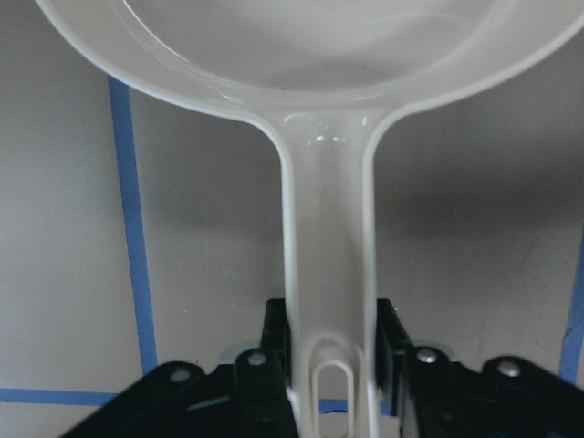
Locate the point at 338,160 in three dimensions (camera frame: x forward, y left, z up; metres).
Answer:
(0.154, -0.014, 0.021)

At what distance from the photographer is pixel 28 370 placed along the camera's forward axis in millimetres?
253

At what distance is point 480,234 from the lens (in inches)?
8.58

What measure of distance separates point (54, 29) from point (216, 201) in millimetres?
112

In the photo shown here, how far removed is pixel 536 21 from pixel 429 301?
5.47 inches

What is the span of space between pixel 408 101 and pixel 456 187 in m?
0.082

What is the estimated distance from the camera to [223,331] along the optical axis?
239 millimetres

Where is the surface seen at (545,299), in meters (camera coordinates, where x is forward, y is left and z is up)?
(0.225, -0.130, -0.043)

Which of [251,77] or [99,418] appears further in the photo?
[251,77]

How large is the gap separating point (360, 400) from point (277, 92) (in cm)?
13.3

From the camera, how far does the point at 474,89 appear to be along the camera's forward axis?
14.0 centimetres

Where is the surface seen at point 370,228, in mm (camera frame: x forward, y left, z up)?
(148, -25, -4)

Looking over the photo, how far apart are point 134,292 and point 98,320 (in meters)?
0.029

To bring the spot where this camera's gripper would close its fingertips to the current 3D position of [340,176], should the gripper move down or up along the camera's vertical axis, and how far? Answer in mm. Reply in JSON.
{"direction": "up", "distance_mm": 54}

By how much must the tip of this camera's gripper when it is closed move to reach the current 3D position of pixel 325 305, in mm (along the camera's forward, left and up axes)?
(-4, 2, 7)

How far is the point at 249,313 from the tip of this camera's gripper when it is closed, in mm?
87

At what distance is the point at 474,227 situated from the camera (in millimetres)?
217

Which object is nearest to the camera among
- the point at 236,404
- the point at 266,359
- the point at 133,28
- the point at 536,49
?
the point at 236,404

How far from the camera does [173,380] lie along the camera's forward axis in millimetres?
102

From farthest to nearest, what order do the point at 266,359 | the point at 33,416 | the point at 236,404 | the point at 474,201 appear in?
1. the point at 33,416
2. the point at 474,201
3. the point at 266,359
4. the point at 236,404

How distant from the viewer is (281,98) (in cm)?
19.0

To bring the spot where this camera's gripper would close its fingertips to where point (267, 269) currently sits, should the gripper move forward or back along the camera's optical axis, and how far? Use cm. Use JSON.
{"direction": "forward", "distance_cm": 7.0}

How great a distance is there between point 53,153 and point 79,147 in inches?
0.58

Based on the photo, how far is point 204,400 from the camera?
0.103 m

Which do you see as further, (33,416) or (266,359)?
(33,416)

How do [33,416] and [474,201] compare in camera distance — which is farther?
[33,416]

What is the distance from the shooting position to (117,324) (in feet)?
0.793
